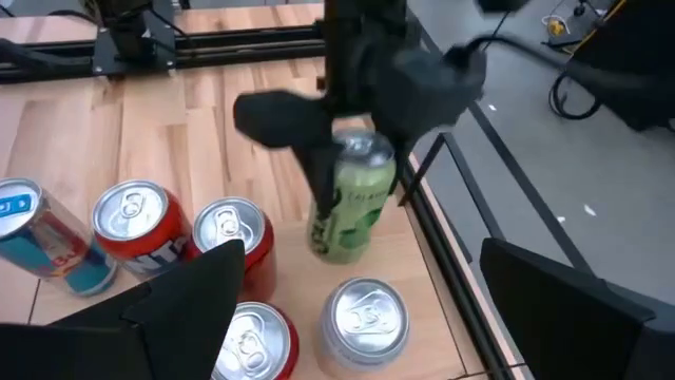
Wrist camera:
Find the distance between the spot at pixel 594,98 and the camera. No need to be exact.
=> approximately 202 centimetres
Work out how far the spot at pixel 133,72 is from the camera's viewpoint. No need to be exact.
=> approximately 56 centimetres
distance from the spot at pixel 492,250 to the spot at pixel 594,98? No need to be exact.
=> approximately 251 centimetres
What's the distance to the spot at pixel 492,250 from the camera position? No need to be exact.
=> approximately 10 centimetres
